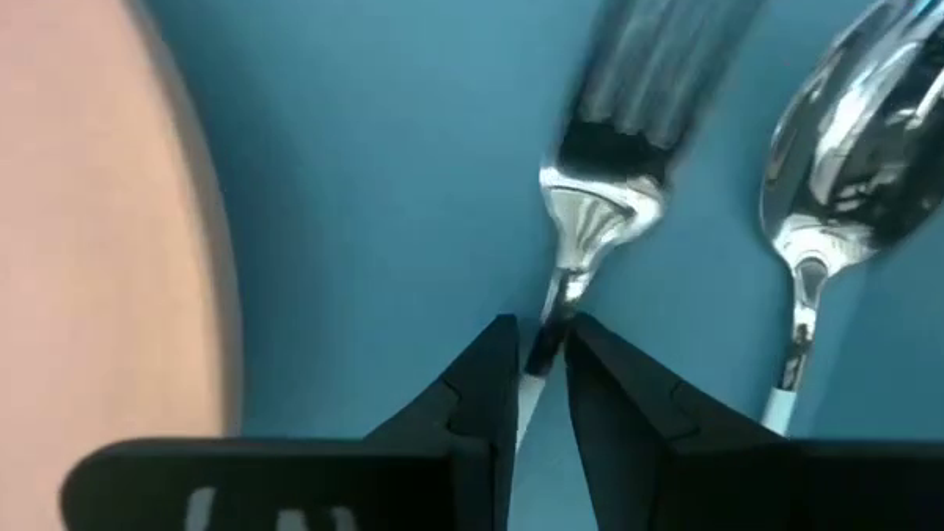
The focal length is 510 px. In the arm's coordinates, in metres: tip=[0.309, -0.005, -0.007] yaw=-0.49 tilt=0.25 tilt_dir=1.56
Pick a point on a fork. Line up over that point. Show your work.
Fork: at (616, 139)
Spot straight below the gripper: (542, 340)
Error right in the image: about 0.013 m
Error up in the image: about 0.041 m
Image right, in the arm's axes = (cos(yaw), sin(yaw)) = (cos(-0.49), sin(-0.49)) = (0.882, -0.471)
Image up, in the arm's axes = (-sin(yaw), cos(yaw)) = (0.471, 0.882)
Move = error right * image right + error up * image up = 0.013 * (0.882, -0.471) + 0.041 * (0.471, 0.882) = (0.031, 0.030) m
New position = tip + move = (0.309, -0.005) + (0.031, 0.030) = (0.340, 0.025) m
Distance to move = sqrt(0.031^2 + 0.030^2) = 0.043 m
Lined up before the move (within 0.02 m)? 0.043 >= 0.02, so no
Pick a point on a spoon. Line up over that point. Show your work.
Spoon: at (858, 115)
Spot straight below the gripper: (542, 340)
Error right in the image: about 0.054 m
Error up in the image: about 0.045 m
Image right, in the arm's axes = (cos(yaw), sin(yaw)) = (cos(-0.49), sin(-0.49)) = (0.882, -0.471)
Image up, in the arm's axes = (-sin(yaw), cos(yaw)) = (0.471, 0.882)
Move = error right * image right + error up * image up = 0.054 * (0.882, -0.471) + 0.045 * (0.471, 0.882) = (0.069, 0.014) m
New position = tip + move = (0.309, -0.005) + (0.069, 0.014) = (0.378, 0.009) m
Distance to move = sqrt(0.069^2 + 0.014^2) = 0.070 m
Lined up before the move (within 0.02 m)? 0.070 >= 0.02, so no
